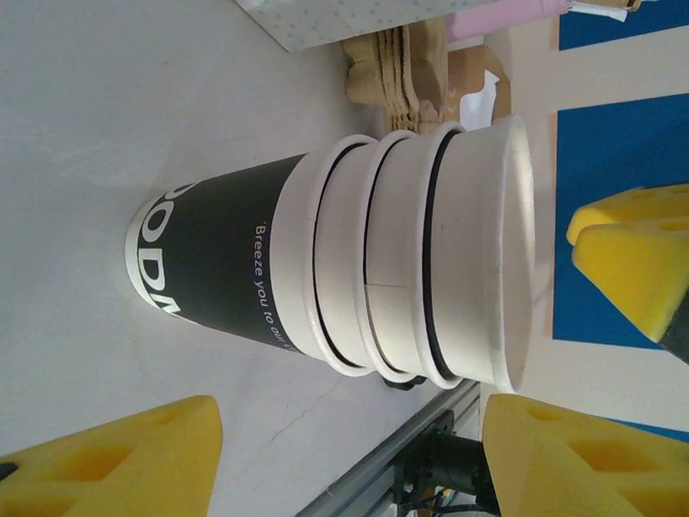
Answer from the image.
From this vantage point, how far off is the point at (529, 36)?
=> approx. 80.0 centimeters
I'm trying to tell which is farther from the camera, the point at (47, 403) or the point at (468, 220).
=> the point at (47, 403)
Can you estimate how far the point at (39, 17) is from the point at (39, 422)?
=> approx. 15.3 centimeters
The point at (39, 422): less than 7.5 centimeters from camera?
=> no
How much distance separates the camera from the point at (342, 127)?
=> approx. 35.2 centimeters
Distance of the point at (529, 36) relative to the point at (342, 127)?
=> approx. 65.2 centimeters
